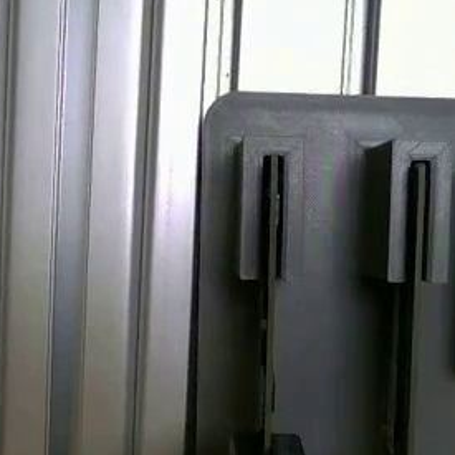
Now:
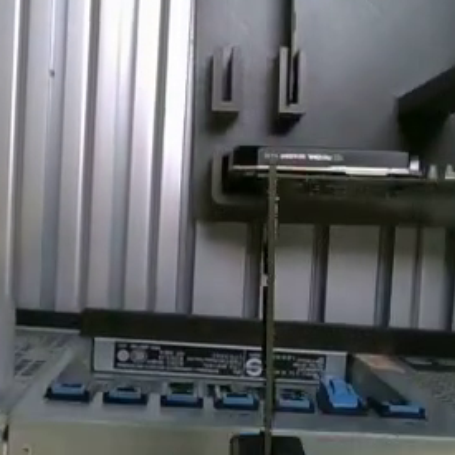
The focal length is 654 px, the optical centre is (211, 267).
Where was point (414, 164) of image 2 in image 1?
out of view
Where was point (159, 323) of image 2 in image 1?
out of view
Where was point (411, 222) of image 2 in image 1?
out of view
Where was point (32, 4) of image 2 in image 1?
out of view
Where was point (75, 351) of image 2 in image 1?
out of view
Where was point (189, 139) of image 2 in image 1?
out of view
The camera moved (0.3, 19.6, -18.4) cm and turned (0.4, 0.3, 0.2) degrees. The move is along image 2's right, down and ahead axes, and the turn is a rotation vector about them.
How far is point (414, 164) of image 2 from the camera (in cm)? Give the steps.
In image 1: out of view, so can't triangulate
Estimated depth: about 30.3 cm
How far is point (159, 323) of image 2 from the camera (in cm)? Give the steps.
In image 1: out of view, so can't triangulate
Estimated depth: about 36.3 cm
